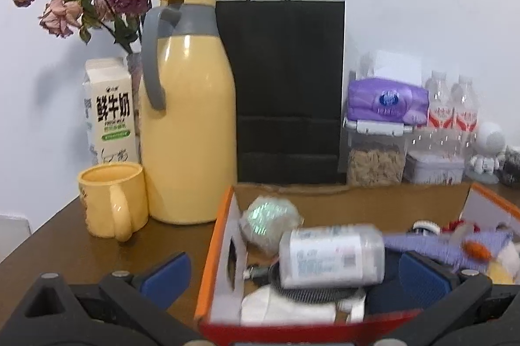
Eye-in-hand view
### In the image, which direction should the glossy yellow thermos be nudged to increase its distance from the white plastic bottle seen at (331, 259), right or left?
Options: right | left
left

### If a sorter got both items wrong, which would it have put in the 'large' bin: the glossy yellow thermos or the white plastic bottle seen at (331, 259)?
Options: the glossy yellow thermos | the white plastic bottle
the white plastic bottle

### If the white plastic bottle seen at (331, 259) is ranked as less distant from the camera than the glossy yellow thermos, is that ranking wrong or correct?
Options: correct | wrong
correct

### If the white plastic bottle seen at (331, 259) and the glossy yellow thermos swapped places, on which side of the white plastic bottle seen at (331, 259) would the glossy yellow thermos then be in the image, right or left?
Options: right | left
right

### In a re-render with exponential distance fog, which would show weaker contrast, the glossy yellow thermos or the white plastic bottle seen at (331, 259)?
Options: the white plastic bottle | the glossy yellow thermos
the glossy yellow thermos

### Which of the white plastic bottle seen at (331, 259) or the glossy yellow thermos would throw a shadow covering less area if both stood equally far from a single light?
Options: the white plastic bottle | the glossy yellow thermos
the white plastic bottle

